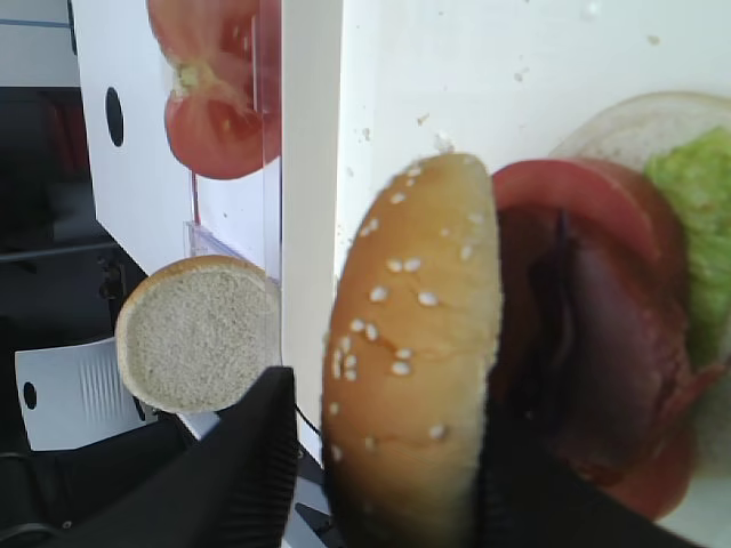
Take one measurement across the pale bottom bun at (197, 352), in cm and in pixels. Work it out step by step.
Real size ≈ 8.5 cm
Edge pixels: (197, 257), (197, 411)
Size in pixels = 411 − 257 = 154 px
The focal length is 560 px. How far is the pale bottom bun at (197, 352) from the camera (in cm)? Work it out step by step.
Distance = focal length × real size / size in pixels = 560 × 8.5 / 154 = 30.9 cm
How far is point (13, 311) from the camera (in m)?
3.343
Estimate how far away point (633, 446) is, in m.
0.116
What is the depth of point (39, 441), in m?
1.825
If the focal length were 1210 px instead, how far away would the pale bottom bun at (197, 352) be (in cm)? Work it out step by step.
Distance = focal length × real size / size in pixels = 1210 × 8.5 / 154 = 66.8 cm
